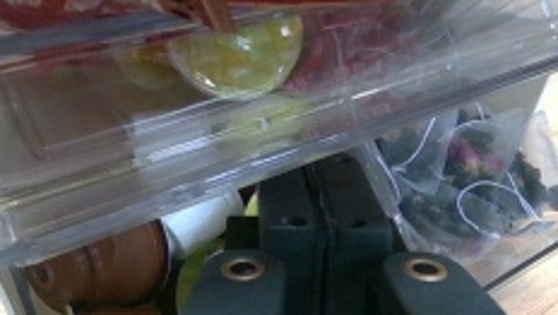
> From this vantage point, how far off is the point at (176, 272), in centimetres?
18.8 centimetres
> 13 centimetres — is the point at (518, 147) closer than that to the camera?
nope
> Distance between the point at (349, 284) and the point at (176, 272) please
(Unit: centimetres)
11.5 centimetres
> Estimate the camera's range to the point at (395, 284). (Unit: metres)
0.074 metres
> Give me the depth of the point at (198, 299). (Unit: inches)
2.8 inches
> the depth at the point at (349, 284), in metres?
0.087 metres
